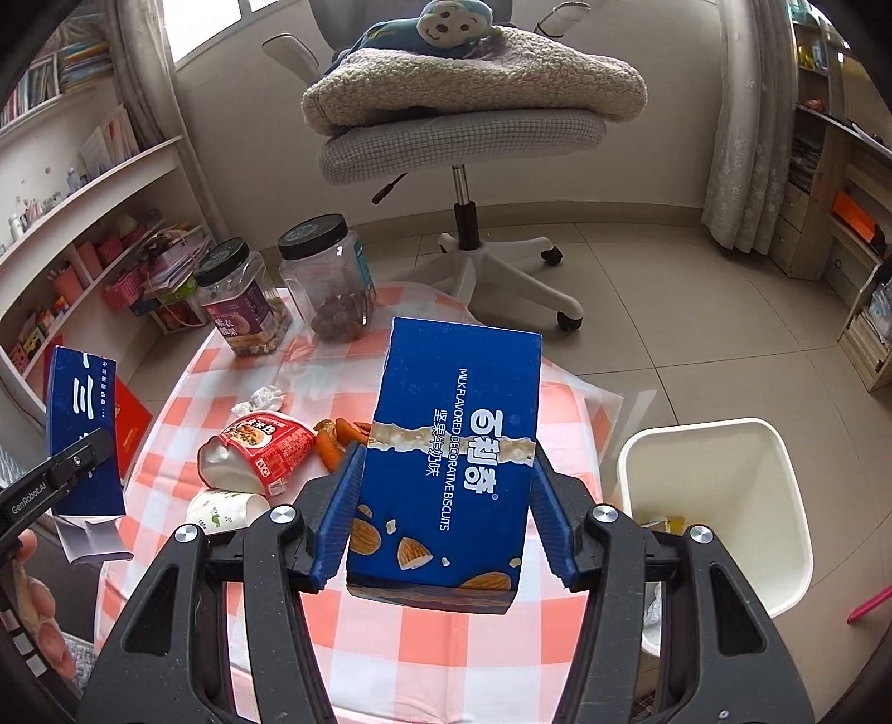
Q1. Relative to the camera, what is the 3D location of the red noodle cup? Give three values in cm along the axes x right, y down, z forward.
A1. (-17.9, 8.2, 29.3)

